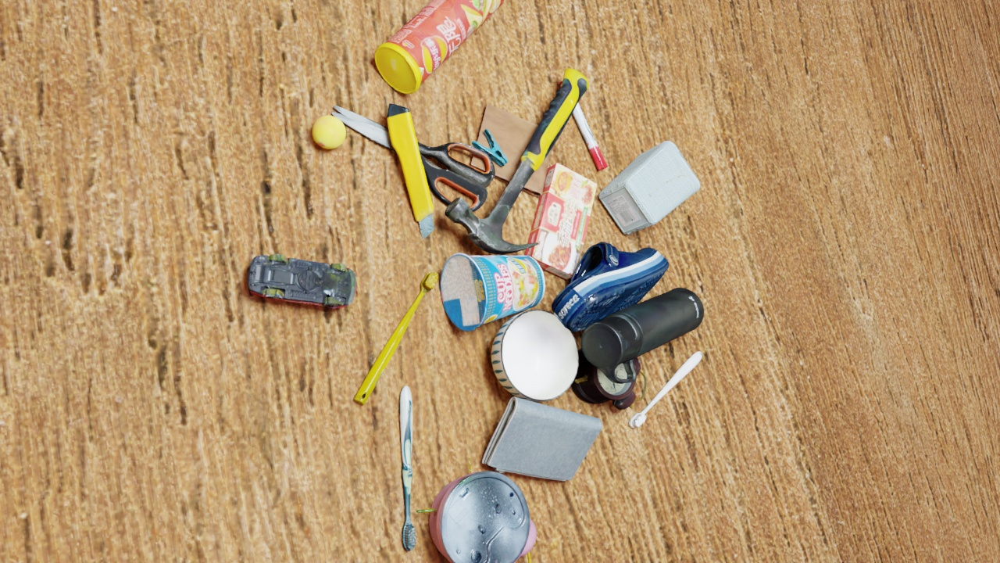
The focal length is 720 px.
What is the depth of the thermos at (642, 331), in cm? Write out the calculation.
Edge pixels: (585, 359), (699, 298)
Actual span across the line of sight: about 17.7 cm
Apparent span = sqrt((699 - 585)^2 + (359 - 298)^2) = 129 px
Distance from the camera = focal length * actual span / apparent span = 720 * 17.7 / 129 = 98.8 cm
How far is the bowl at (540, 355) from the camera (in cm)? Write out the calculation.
Edge pixels: (535, 309), (535, 401)
Actual span across the line of sight: about 11.8 cm
Apparent span = 401 - 309 = 92 px
Distance from the camera = focal length * actual span / apparent span = 720 * 11.8 / 92 = 92.3 cm
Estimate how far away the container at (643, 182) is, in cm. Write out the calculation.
Edge pixels: (611, 216), (687, 161)
Actual span across the line of sight: about 14.0 cm
Apparent span = sqrt((687 - 611)^2 + (216 - 161)^2) = 94 px
Distance from the camera = focal length * actual span / apparent span = 720 * 14.0 / 94 = 107.2 cm
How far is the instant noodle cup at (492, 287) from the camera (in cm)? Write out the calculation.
Edge pixels: (440, 292), (544, 292)
Actual span across the line of sight: about 13.3 cm
Apparent span = 544 - 440 = 104 px
Distance from the camera = focal length * actual span / apparent span = 720 * 13.3 / 104 = 92.1 cm
